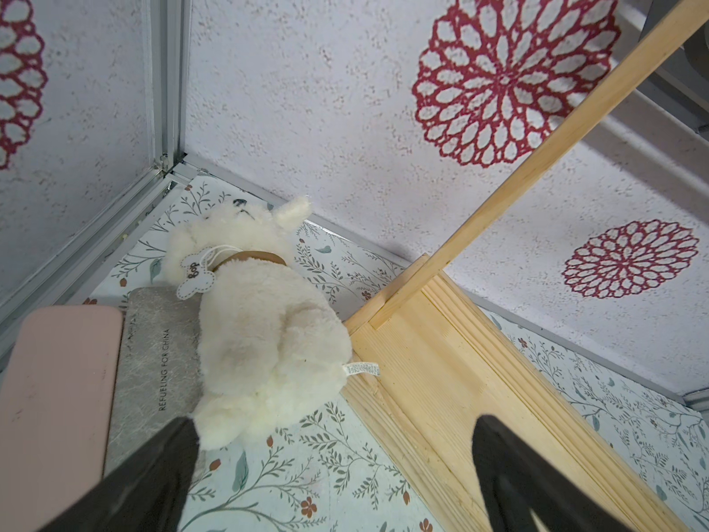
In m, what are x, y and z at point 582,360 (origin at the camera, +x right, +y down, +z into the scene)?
(0.439, 0.170, 0.593)

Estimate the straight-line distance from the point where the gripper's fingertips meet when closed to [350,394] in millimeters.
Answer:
246

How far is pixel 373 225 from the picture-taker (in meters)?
0.53

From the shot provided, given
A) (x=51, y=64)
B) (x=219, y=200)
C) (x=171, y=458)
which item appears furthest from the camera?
(x=219, y=200)

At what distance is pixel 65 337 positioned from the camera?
23.0 centimetres

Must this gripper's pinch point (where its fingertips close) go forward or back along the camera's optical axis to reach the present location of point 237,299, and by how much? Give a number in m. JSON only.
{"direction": "forward", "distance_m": 0.131}

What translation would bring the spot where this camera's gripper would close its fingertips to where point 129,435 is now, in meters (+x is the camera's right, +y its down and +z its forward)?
(-0.163, 0.068, 0.119)

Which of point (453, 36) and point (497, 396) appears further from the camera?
point (497, 396)

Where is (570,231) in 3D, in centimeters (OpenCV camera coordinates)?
(34.1, -5.1, 48.6)

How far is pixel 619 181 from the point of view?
0.42 m

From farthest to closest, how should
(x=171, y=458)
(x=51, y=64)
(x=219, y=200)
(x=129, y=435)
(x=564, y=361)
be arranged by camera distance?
1. (x=564, y=361)
2. (x=219, y=200)
3. (x=51, y=64)
4. (x=129, y=435)
5. (x=171, y=458)

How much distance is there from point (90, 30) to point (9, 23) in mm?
74

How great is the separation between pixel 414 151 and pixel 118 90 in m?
0.37

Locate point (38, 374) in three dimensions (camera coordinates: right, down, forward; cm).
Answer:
(-23.5, 7.6, 21.1)

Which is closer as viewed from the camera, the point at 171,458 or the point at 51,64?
the point at 171,458

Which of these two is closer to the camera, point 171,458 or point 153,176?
point 171,458

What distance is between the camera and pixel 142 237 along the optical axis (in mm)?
336

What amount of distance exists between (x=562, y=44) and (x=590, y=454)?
483 millimetres

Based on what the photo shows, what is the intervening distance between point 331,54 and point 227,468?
0.43m

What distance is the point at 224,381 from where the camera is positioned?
0.627 feet

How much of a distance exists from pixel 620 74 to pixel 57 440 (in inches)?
16.43

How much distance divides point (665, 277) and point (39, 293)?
0.88 metres

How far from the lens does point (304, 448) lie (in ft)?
0.96

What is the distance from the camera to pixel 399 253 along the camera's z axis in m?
0.56

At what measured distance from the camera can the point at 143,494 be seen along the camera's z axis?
0.225 feet

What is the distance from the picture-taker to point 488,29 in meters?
0.33

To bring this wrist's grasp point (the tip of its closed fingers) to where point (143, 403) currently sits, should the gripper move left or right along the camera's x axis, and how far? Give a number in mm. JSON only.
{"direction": "left", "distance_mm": 162}
